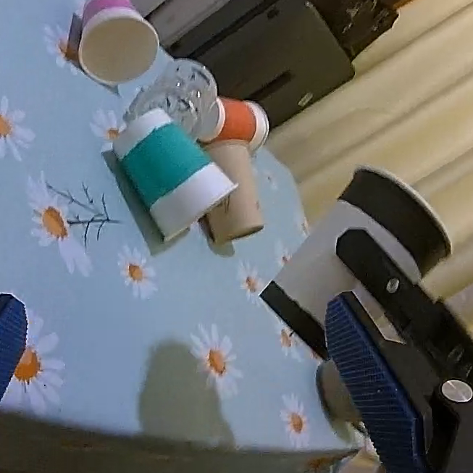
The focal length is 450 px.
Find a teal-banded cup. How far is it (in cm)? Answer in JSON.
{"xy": [178, 183], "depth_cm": 33.9}
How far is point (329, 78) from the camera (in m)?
1.38
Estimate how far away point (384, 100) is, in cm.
130.3
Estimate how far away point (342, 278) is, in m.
0.20
